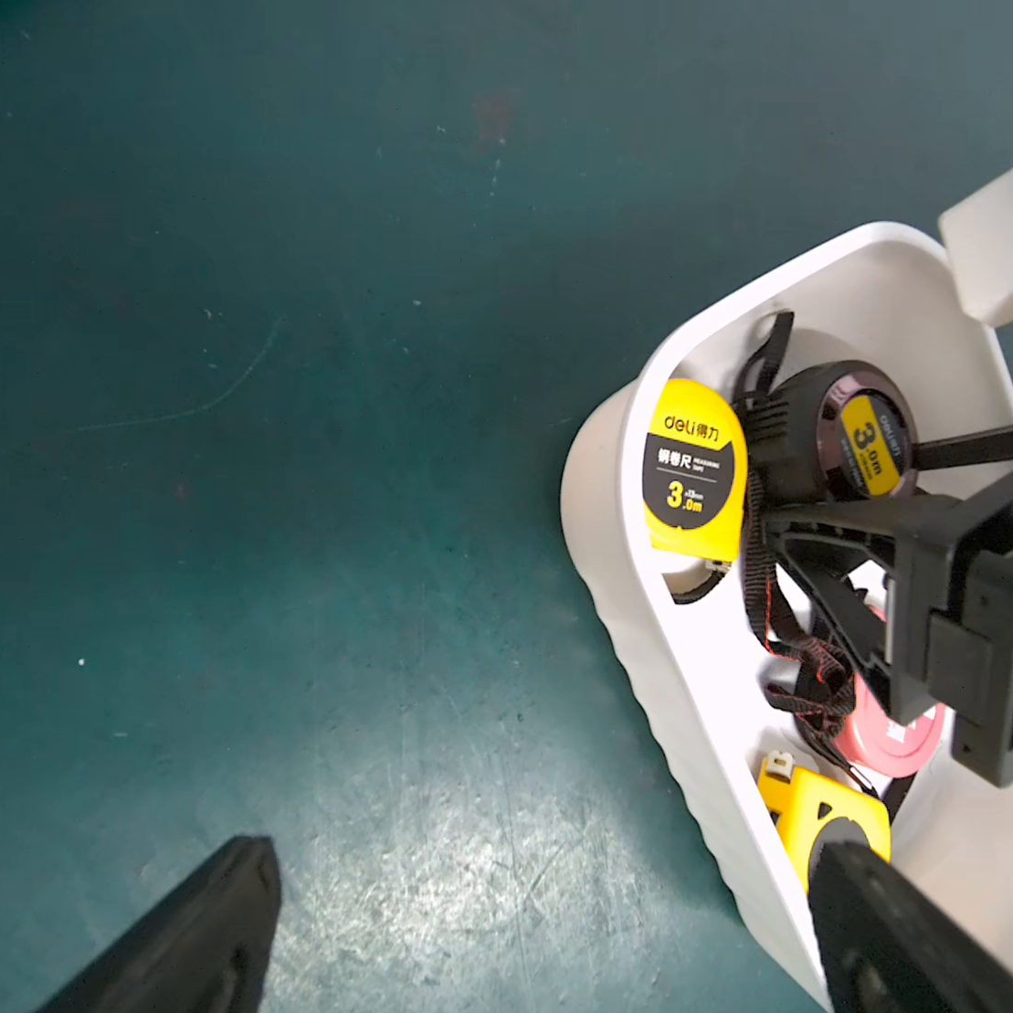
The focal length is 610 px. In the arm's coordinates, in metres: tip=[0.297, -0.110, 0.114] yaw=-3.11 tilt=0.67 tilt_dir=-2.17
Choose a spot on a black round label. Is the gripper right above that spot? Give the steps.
Black round label: pixel (688, 473)
Where the gripper would land: (408, 726)
Error right in the image ≈ 0.083 m
Error up in the image ≈ 0.074 m
Image right, in the arm's axes = (cos(yaw), sin(yaw)) = (cos(-3.11), sin(-3.11)) = (-1.000, -0.032)
Image up, in the arm's axes = (-sin(yaw), cos(yaw)) = (0.032, -1.000)
Move = error right × image right + error up × image up = 0.083 × (-1.000, -0.032) + 0.074 × (0.032, -1.000) = (-0.081, -0.077) m
Goal = tip + move = (0.297, -0.110) + (-0.081, -0.077) = (0.216, -0.187) m
Distance to move = √((-0.081)² + (-0.077)²) = 0.112 m
Lined up (within 0.02 m)? 0.112 ≥ 0.02, so no
